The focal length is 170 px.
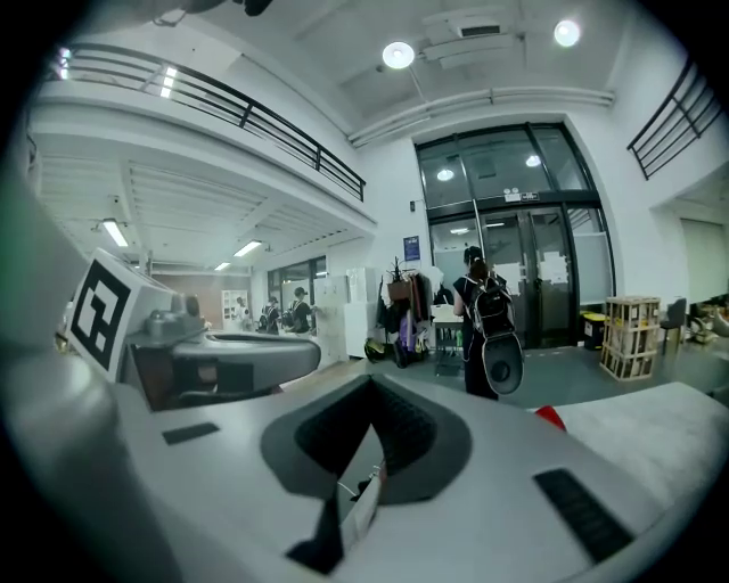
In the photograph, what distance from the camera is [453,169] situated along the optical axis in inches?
107.60

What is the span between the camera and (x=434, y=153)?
289.3cm

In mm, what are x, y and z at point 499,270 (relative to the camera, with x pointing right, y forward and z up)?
(2116, 2494, 346)

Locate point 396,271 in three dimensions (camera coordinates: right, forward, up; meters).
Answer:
(0.385, 2.687, 0.309)

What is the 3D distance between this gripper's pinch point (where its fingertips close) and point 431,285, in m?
2.644

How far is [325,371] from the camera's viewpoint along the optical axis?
269.5cm

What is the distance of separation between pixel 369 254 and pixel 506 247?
2.445m

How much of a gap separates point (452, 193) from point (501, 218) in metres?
0.983

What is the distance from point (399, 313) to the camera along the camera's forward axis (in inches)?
100.98

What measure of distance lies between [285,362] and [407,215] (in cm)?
324.9

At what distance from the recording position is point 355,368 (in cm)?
259.6

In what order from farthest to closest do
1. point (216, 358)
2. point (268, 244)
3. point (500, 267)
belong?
point (268, 244) > point (500, 267) > point (216, 358)

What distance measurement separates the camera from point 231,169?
1.194 m

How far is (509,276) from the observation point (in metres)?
2.415

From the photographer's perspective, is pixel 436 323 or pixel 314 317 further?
pixel 314 317

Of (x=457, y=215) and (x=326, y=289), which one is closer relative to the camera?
(x=457, y=215)

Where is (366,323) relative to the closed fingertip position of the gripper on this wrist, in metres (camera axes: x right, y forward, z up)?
(-0.099, 2.763, -0.501)

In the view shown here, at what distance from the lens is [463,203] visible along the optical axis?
2.655 meters

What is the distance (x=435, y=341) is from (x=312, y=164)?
337.9cm

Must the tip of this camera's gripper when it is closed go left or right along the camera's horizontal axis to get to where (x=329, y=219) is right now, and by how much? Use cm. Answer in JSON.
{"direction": "left", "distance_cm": 65.4}

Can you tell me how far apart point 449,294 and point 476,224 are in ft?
4.489

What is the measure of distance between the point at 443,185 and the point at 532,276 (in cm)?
226.1

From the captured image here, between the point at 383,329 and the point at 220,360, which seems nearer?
the point at 220,360

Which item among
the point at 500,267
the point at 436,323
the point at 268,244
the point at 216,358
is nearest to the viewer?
the point at 216,358

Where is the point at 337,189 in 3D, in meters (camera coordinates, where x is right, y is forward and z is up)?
(-0.520, 2.336, 1.521)

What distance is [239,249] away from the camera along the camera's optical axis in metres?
2.933

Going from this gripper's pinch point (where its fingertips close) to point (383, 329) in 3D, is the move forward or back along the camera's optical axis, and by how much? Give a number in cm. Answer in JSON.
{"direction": "forward", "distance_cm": 282.4}
